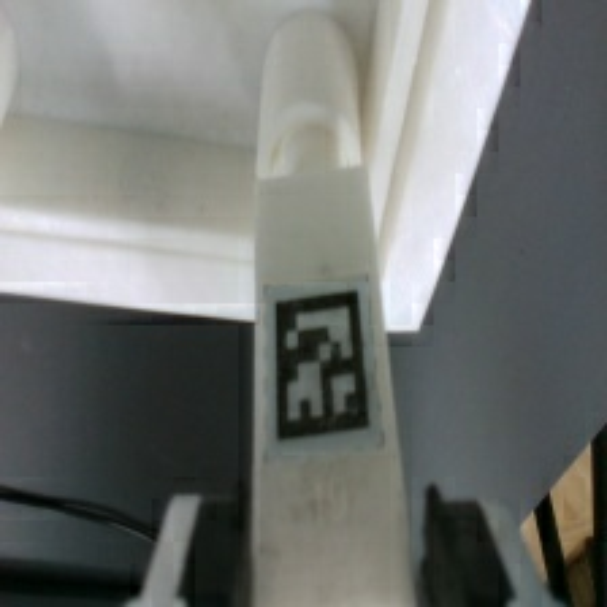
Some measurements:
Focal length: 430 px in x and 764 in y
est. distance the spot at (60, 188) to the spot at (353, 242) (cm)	11.4
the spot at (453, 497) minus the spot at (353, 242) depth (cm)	23.9
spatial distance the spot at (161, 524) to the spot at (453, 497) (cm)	23.4
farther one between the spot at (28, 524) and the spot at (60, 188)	spot at (28, 524)
